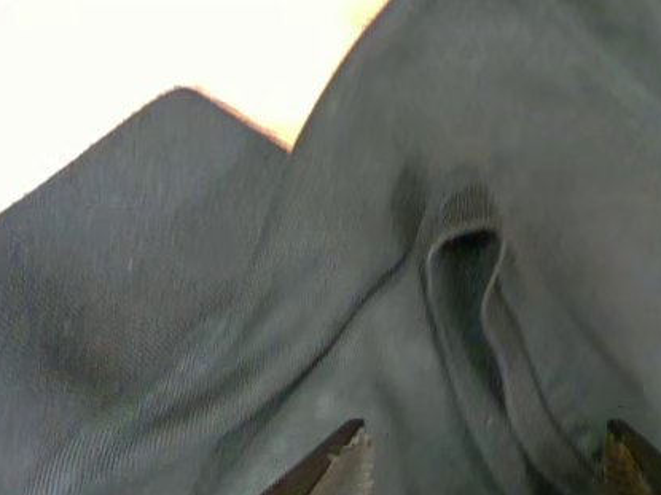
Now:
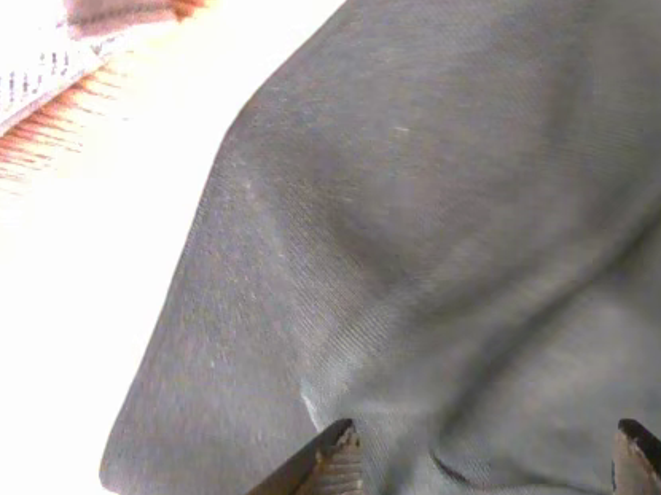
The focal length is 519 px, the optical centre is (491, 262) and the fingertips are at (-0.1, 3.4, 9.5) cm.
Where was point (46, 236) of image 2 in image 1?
out of view
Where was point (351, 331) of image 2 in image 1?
[62, 454]
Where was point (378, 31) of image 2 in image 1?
[104, 182]
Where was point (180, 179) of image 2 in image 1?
out of view
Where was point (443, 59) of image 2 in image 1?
[169, 205]
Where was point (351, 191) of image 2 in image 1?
[69, 320]
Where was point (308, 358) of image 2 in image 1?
out of view
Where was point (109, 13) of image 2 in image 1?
out of view
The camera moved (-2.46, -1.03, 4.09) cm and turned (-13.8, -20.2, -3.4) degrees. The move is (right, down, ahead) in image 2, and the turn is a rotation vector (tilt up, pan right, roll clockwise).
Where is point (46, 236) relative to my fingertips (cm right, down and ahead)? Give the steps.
Match in image 1: out of view, so can't triangulate
Depth by eye ≈ 13.2 cm
Right of the camera ≈ -11.5 cm
Down from the camera ≈ -0.7 cm
Offset = (right, down, depth) - fingertips = (-11.5, -0.7, 13.2) - (-0.1, 3.4, 9.5) = (-11.4, -4.1, 3.7) cm
Would closing now pinch that exact spot? no
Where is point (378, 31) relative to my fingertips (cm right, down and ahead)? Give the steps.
Match in image 1: (104, 182)
Lens distortion: too large to triangulate
Depth by eye ≈ 11.8 cm
Right of the camera = (x - centre x) · depth / focal length = (378 - 491) · 11.8 / 519 = -2.6 cm
Down from the camera = (y - centre y) · depth / focal length = (31 - 262) · 11.8 / 519 = -5.3 cm
Offset = (right, down, depth) - fingertips = (-2.6, -5.3, 11.8) - (-0.1, 3.4, 9.5) = (-2.5, -8.7, 2.3) cm
Would closing now pinch that exact spot? no
